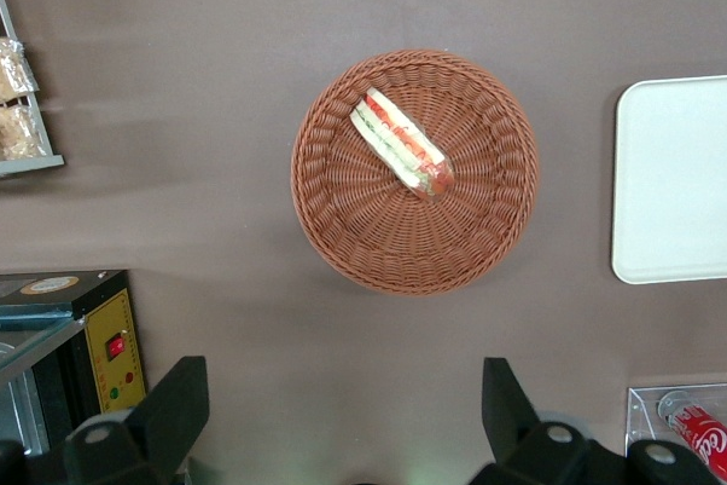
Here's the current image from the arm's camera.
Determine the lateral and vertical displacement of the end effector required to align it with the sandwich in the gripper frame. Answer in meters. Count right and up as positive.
[0.04, 0.07]

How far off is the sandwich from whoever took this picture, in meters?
0.50

